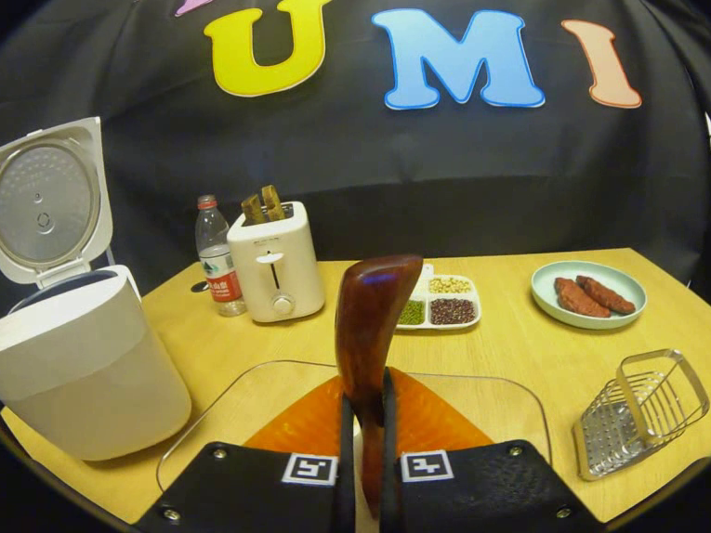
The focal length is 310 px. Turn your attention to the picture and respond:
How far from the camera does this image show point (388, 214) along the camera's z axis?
24.67 inches

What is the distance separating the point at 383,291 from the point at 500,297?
1.429 feet

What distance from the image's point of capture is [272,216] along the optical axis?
0.43m

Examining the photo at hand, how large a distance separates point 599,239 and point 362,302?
0.75 m

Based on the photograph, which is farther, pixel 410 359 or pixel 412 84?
pixel 412 84

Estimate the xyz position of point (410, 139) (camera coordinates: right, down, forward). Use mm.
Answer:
(111, -293, 551)

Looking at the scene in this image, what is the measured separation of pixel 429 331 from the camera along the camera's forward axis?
0.40m

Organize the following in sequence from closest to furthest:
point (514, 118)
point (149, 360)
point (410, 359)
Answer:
point (149, 360)
point (410, 359)
point (514, 118)

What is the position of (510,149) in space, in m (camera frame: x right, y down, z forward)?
(0.325, -0.275, 0.517)

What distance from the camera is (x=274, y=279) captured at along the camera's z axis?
1.346 feet

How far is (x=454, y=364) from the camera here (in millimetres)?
329

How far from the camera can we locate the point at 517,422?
22.2cm

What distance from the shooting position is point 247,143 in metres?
0.58

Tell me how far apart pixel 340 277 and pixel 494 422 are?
437 mm

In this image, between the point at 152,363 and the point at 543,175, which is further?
the point at 543,175

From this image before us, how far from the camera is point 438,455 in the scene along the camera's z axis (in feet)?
0.22

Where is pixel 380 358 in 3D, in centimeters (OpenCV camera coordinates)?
(0.9, 3.7, 10.1)

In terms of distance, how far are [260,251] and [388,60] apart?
0.51 m

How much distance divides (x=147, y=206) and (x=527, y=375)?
0.92m

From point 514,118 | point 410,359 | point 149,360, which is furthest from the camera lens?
point 514,118

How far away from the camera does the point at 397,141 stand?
21.94 inches

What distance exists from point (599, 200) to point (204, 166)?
37.29 inches

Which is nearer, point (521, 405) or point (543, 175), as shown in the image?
point (521, 405)
